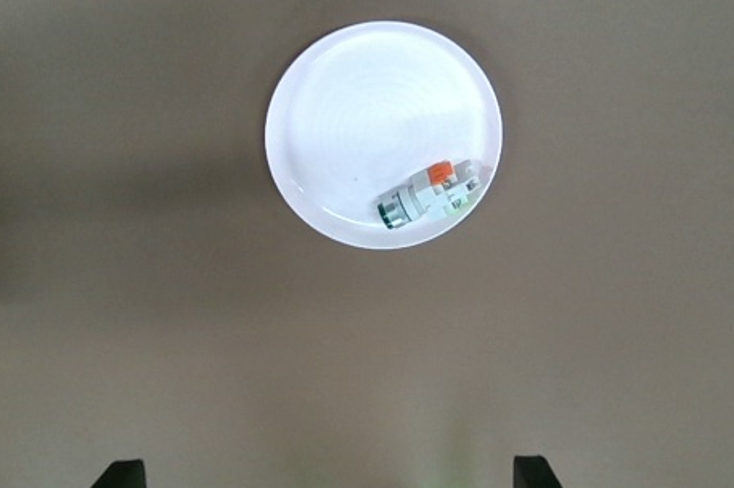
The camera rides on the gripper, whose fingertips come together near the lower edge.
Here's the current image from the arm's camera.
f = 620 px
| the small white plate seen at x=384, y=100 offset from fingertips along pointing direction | 344 mm. |
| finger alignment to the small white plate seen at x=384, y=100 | Right: 25 mm, then up: 134 mm. |
